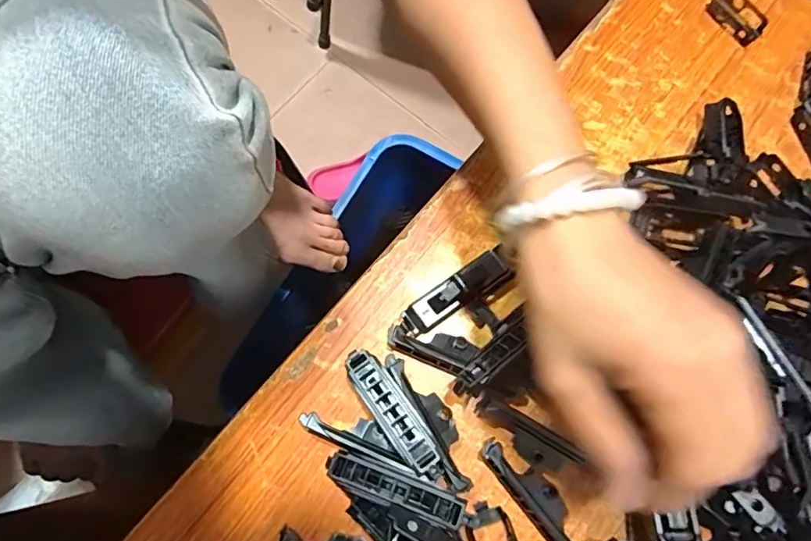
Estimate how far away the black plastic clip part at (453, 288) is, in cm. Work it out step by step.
Edges: (404, 328), (510, 260)
Actual size ≈ 7.5 cm
Apparent size = √((510 - 404)² + (328 - 260)²) = 126 px
Focal length ≈ 510 px
Depth = focal length · actual size / apparent size = 510 · 7.5 / 126 = 30.4 cm
